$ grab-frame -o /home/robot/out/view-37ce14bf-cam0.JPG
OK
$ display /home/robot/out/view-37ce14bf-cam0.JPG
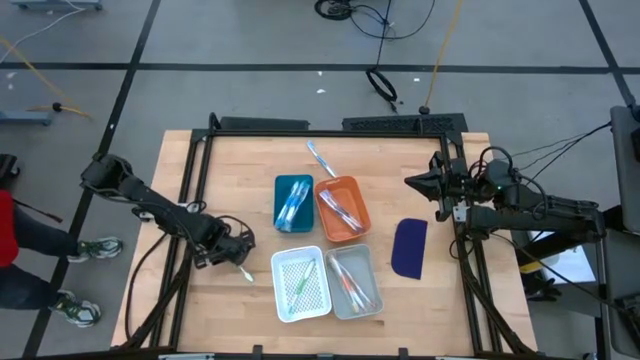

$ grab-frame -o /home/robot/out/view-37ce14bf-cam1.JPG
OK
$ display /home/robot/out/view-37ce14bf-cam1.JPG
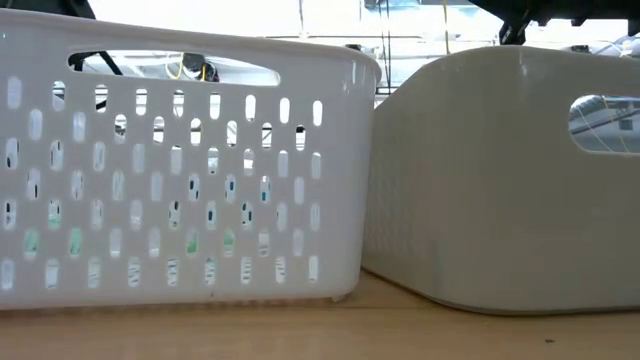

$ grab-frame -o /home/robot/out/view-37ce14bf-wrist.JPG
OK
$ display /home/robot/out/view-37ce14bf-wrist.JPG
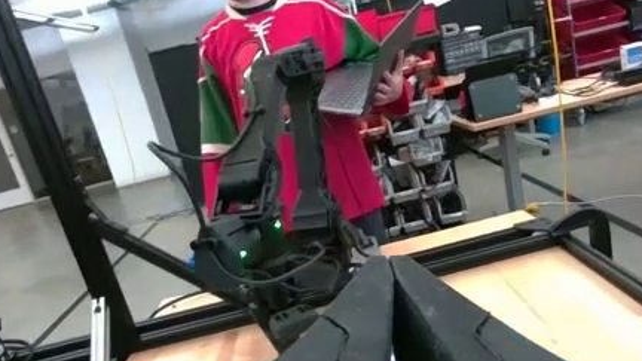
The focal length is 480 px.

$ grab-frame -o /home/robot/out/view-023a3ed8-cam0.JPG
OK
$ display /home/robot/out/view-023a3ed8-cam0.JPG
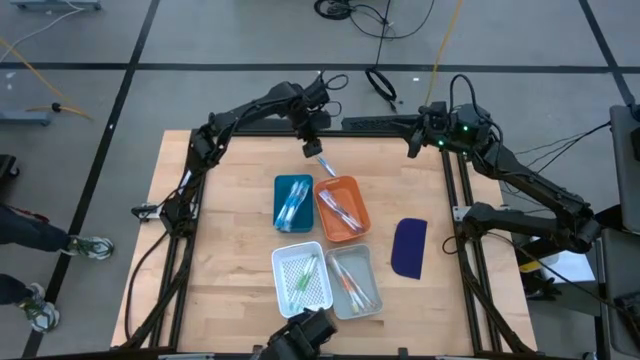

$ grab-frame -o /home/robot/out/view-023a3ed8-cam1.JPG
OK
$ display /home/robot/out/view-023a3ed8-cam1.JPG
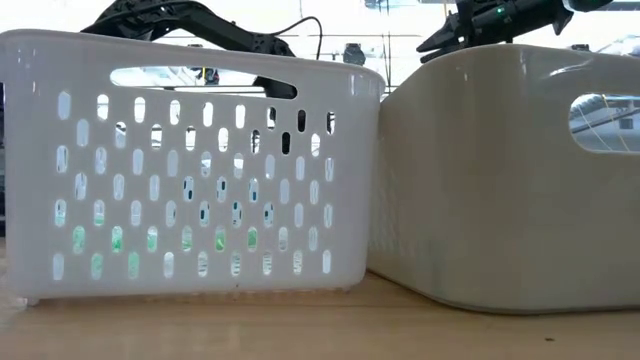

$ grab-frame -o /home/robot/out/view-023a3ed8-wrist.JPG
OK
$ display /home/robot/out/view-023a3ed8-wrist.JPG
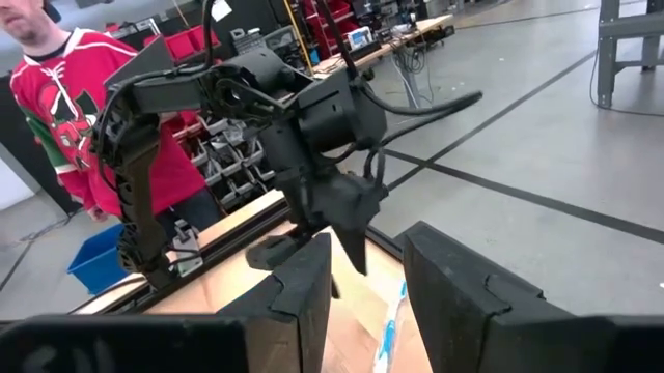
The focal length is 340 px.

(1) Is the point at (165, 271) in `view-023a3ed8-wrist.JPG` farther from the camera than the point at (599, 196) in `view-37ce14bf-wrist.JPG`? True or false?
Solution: False
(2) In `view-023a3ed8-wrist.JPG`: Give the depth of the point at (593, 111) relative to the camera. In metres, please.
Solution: About 2.22 m
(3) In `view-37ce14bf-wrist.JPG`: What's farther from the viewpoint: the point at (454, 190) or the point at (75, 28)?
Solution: The point at (75, 28)
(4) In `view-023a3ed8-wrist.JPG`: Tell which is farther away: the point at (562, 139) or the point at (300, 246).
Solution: The point at (562, 139)
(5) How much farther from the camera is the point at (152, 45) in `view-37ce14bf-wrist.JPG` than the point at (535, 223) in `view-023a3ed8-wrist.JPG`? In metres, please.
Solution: 3.69 m
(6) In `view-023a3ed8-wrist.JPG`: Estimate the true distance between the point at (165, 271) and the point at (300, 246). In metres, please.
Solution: About 0.47 m
